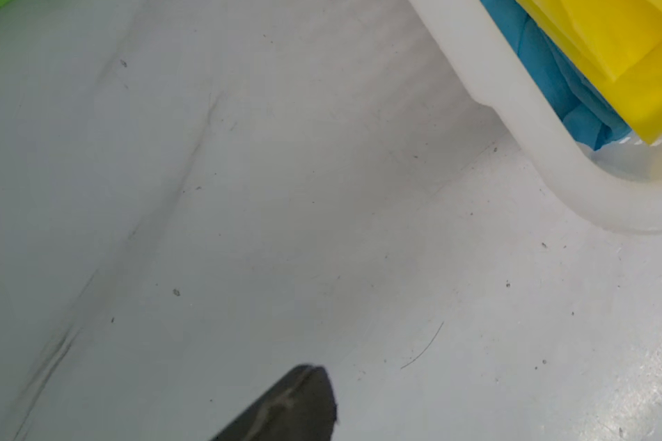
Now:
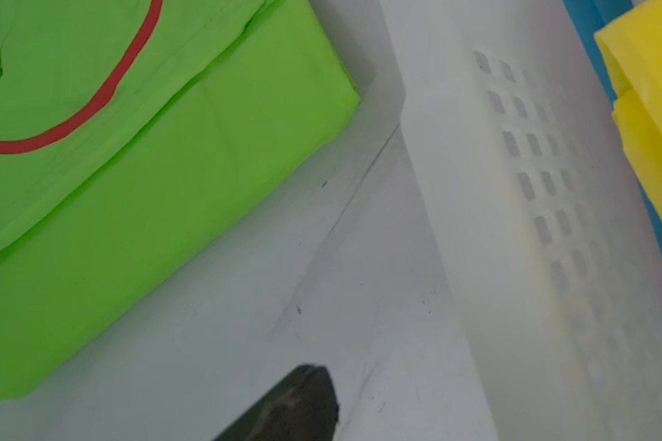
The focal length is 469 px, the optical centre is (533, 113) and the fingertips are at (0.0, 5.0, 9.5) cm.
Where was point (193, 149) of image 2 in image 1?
out of view
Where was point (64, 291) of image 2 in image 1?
out of view
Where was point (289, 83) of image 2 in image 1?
out of view
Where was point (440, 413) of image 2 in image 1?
[292, 118]
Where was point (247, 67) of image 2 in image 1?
out of view
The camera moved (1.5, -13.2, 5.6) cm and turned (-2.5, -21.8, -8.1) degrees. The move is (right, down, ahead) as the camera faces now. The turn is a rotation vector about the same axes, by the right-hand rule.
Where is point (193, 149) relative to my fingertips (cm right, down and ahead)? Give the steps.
Match in image 1: out of view, so can't triangulate
Depth ≈ 20.5 cm
Right of the camera ≈ -15.0 cm
Down from the camera ≈ 1.5 cm
Offset = (right, down, depth) − fingertips = (-15.0, 1.5, 20.5) − (0.0, 5.0, 9.5) = (-15.0, -3.5, 11.0) cm
Between the fingers? no
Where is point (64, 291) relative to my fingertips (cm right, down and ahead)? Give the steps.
Match in image 1: out of view, so can't triangulate
Depth ≈ 20.5 cm
Right of the camera ≈ -20.6 cm
Down from the camera ≈ 7.3 cm
Offset = (right, down, depth) − fingertips = (-20.6, 7.3, 20.5) − (0.0, 5.0, 9.5) = (-20.6, 2.3, 11.0) cm
Between the fingers? no
